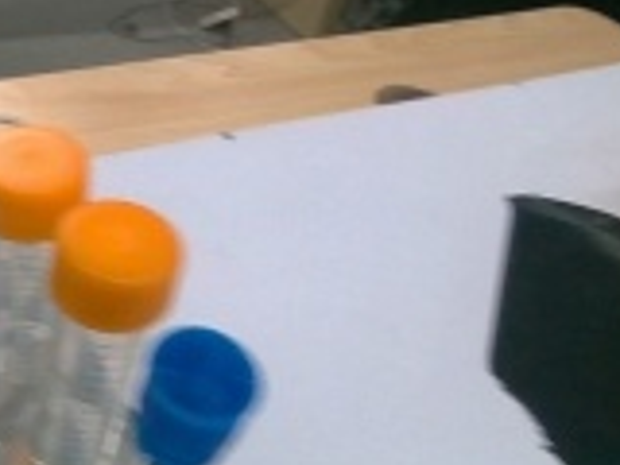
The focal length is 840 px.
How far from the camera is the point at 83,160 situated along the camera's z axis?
0.14m

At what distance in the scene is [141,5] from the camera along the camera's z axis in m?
2.00

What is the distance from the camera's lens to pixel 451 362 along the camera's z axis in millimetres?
325

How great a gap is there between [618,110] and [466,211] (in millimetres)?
168

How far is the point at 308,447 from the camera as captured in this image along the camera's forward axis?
274 mm

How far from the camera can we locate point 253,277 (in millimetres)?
329

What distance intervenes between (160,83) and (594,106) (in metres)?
0.25

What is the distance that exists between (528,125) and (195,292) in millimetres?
242

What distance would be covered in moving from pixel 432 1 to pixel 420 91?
108.6cm

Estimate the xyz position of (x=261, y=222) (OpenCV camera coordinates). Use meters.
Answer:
(-0.021, -0.004, 0.356)

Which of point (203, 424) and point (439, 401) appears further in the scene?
point (439, 401)

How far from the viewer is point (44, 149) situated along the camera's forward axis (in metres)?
0.14

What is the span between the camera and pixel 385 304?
1.114ft

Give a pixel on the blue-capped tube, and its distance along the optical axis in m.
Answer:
[195,401], 0.119 m

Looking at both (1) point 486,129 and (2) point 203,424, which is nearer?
(2) point 203,424

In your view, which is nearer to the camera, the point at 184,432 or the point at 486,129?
the point at 184,432

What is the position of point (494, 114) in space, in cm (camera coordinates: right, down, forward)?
(9.5, -6.3, 48.2)

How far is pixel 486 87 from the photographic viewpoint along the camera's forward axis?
50.5 centimetres
